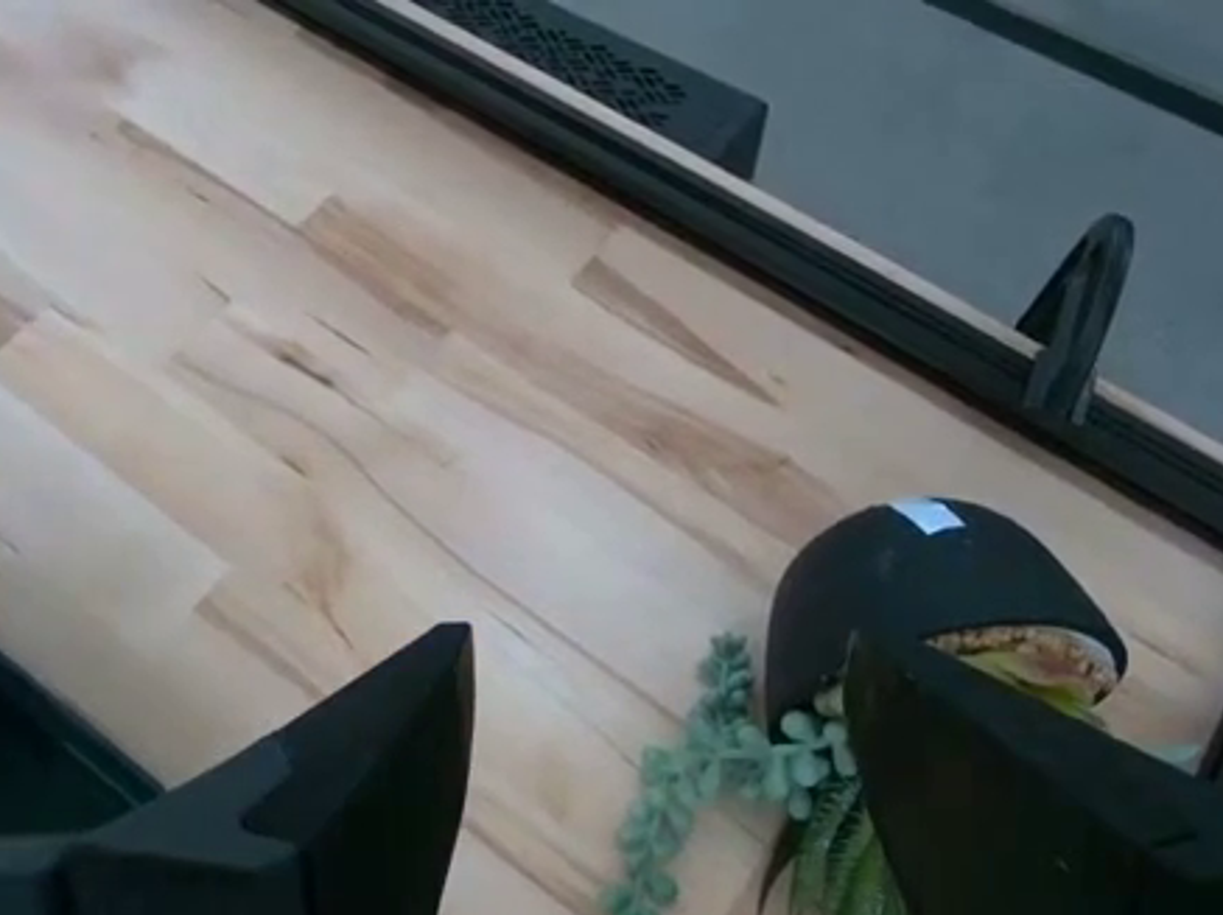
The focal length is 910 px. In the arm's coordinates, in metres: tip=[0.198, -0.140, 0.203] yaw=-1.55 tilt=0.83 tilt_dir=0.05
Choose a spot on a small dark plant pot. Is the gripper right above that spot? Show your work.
Small dark plant pot: at (936, 600)
Spot straight below the gripper: (637, 863)
Error right in the image ≈ 0.078 m
Error up in the image ≈ 0.054 m
Image right, in the arm's axes = (cos(yaw), sin(yaw)) = (cos(-1.55), sin(-1.55)) = (0.021, -1.000)
Image up, in the arm's axes = (-sin(yaw), cos(yaw)) = (1.000, 0.021)
Move = error right * image right + error up * image up = 0.078 * (0.021, -1.000) + 0.054 * (1.000, 0.021) = (0.056, -0.077) m
Goal = tip + move = (0.198, -0.140) + (0.056, -0.077) = (0.254, -0.217) m
Distance to move = sqrt(0.056^2 + (-0.077)^2) = 0.095 m
Lined up (within 0.02 m)? 0.095 >= 0.02, so no
